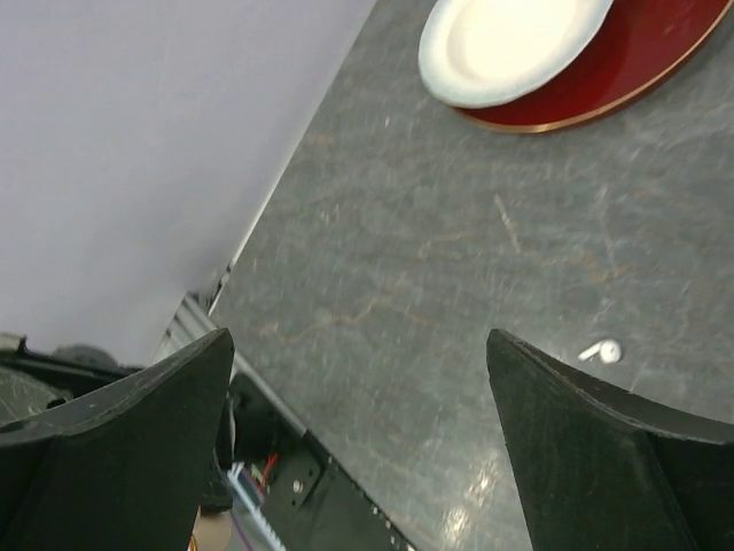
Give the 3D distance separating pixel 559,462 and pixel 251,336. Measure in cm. 57.6 centimeters
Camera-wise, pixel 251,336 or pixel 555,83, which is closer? Pixel 555,83
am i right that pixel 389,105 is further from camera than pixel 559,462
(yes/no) Yes
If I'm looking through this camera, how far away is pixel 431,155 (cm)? 52.8 centimeters
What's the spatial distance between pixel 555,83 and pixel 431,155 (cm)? 14.8 centimeters
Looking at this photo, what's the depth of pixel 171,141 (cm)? 63.6 centimeters
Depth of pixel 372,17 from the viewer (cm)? 66.4 centimeters
